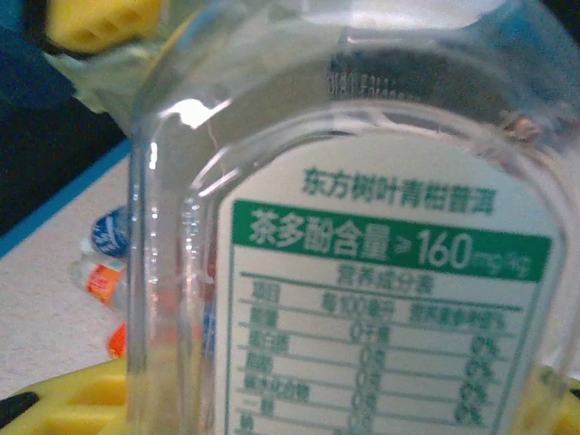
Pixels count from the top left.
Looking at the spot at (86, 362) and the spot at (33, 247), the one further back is the spot at (33, 247).
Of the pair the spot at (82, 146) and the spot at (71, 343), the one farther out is the spot at (82, 146).
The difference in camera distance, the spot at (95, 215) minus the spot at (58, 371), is 18.8 cm.
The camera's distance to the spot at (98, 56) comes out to 17.2 cm.
